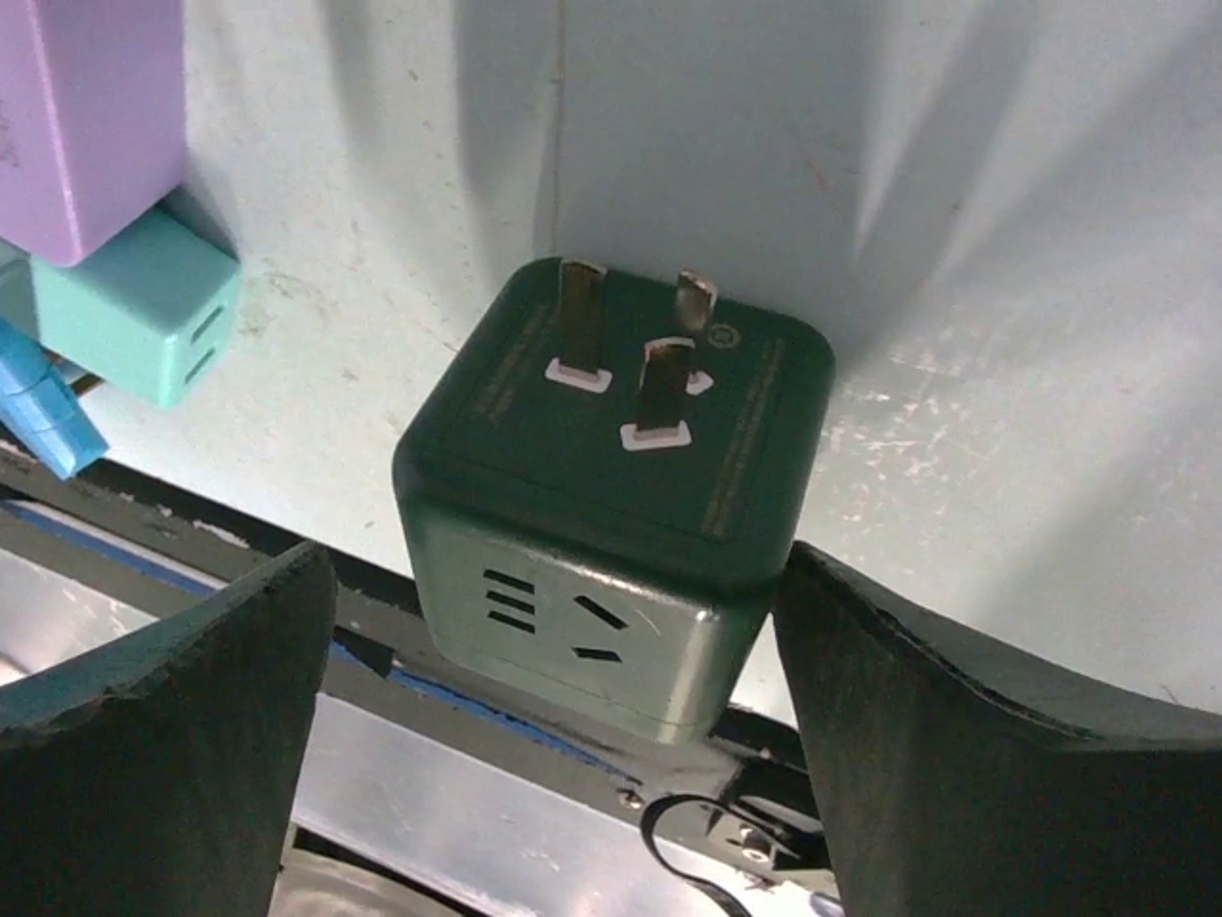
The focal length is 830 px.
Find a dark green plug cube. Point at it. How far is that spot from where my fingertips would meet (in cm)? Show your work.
Where the fingertips would meet: pixel (548, 558), depth ≈ 14.9 cm
Dark green plug cube: pixel (598, 549), depth ≈ 11.1 cm
Ahead = object depth - fingertip depth = 11.1 - 14.9 = -3.8 cm
Right of the fingertips ≈ 0.7 cm
Down from the fingertips ≈ -0.6 cm
Distance = √(ahead² + right² + down²) = √((-3.8)² + 0.7² + (-0.6)²) = 3.9 cm
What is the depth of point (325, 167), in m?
0.152
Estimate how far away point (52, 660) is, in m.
0.617
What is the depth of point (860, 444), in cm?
15.2
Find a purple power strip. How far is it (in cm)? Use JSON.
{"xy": [8, 100], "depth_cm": 12.6}
